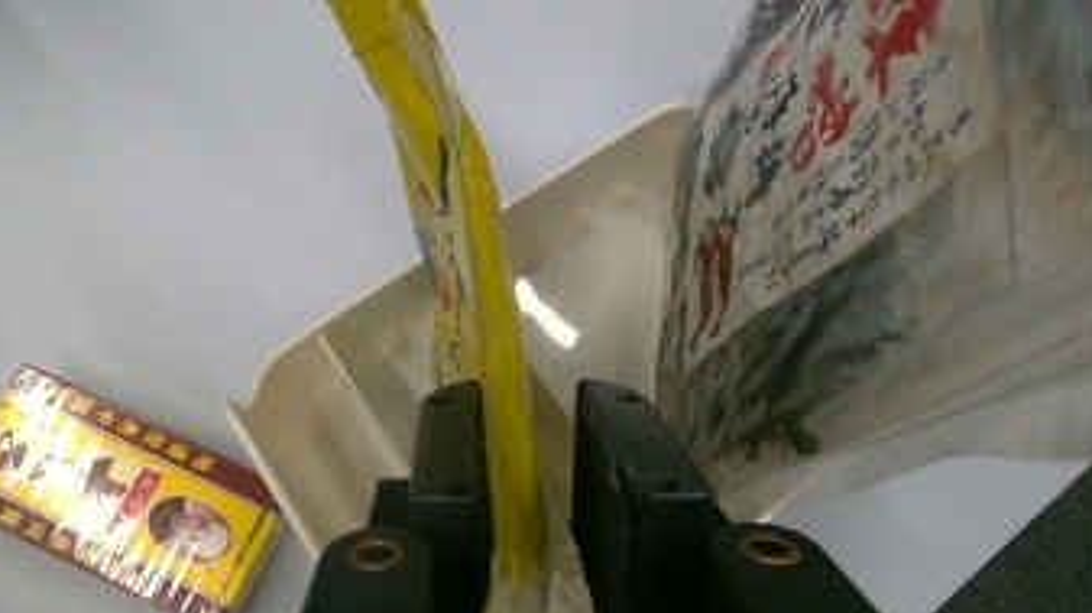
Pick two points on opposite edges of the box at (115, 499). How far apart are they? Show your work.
Physical size ≈ 5.7 cm
Opposite edges: (81, 568), (152, 426)
Apparent size = sqrt((152 - 81)^2 + (568 - 426)^2) = 159 px
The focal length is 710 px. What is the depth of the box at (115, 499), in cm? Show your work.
Depth = focal length * physical size / apparent size = 710 * 5.7 / 159 = 25.5 cm
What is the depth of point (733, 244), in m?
0.193
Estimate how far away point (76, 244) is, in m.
0.317
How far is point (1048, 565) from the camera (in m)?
0.990
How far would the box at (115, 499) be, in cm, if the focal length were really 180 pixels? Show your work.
Depth = focal length * physical size / apparent size = 180 * 5.7 / 159 = 6.5 cm
